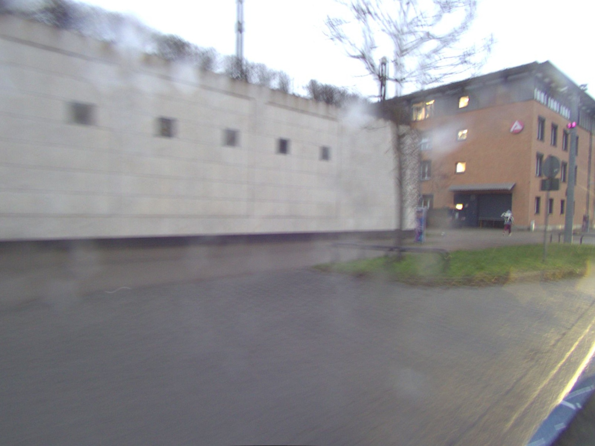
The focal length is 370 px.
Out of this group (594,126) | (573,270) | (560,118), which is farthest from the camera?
(594,126)

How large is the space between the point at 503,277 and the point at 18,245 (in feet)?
37.8

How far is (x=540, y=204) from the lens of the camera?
1386 inches

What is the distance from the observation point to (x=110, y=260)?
8.08 meters

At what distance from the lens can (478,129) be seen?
3628 centimetres

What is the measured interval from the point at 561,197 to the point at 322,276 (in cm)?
4012

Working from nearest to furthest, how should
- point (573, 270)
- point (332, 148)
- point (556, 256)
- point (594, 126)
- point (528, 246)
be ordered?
point (573, 270) → point (556, 256) → point (528, 246) → point (332, 148) → point (594, 126)

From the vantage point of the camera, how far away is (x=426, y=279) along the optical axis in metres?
7.68

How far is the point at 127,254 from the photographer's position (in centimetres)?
892

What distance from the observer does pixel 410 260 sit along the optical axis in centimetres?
894

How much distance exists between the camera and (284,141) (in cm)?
1433

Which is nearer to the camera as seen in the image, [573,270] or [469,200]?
[573,270]

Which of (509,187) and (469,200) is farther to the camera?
(469,200)

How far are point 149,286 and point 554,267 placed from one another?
1115 centimetres

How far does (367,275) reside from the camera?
25.5 feet

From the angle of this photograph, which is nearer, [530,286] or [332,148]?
[530,286]

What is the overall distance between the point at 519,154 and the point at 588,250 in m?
22.5

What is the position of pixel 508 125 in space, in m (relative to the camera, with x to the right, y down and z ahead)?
(18.88, -8.49, 34.34)

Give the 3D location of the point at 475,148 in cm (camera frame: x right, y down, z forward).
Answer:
(1702, -692, 3650)

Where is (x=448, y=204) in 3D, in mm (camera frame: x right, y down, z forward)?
(13294, -1537, 33603)

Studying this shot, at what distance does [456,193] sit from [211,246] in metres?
32.4

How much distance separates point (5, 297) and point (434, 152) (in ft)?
127

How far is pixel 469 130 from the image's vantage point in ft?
121
